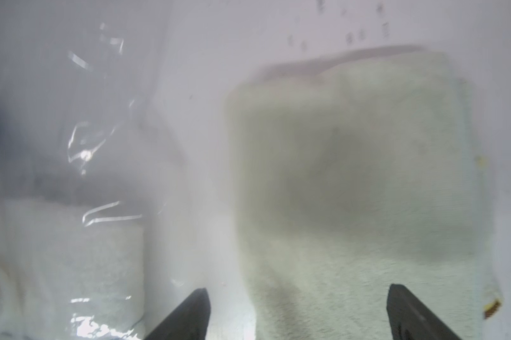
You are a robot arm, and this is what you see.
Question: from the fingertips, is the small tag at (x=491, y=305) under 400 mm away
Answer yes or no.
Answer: Yes.

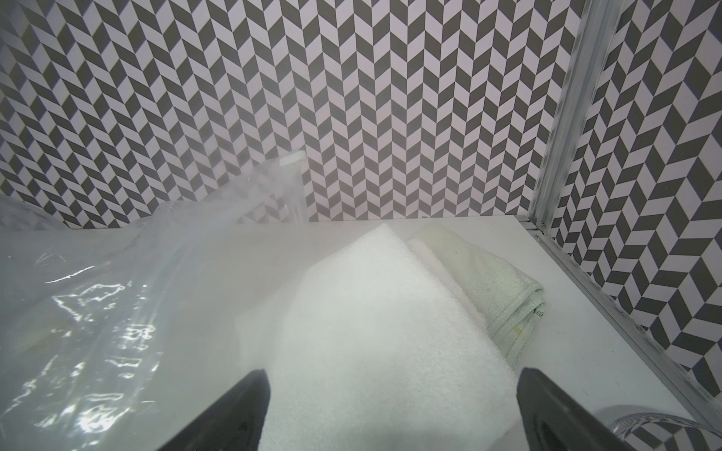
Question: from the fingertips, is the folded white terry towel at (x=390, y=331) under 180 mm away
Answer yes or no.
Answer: Yes.

